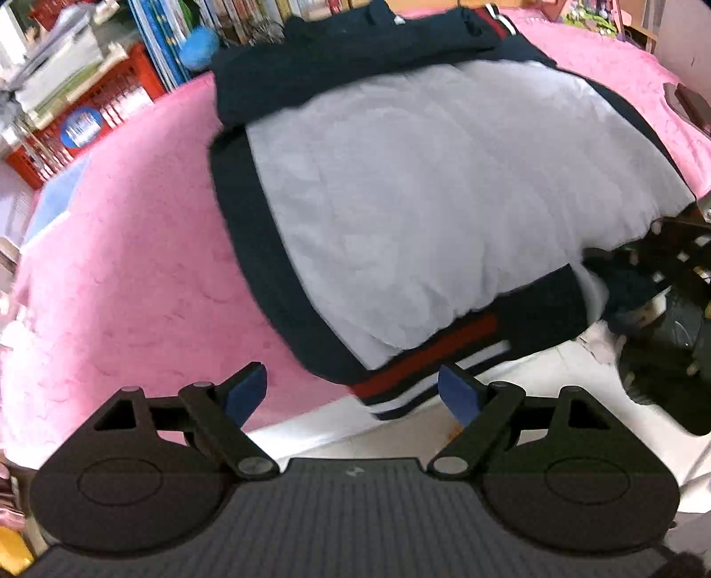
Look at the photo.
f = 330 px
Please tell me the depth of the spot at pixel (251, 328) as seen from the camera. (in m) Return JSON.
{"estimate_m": 0.205}
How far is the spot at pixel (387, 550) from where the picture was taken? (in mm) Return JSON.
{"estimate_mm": 39}
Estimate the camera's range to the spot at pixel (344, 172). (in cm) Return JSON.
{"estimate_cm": 23.3}
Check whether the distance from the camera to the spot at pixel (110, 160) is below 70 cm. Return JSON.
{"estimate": true}
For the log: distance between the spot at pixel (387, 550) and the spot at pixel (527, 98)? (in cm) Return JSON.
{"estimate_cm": 34.4}
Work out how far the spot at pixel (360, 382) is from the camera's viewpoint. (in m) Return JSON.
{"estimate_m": 0.167}
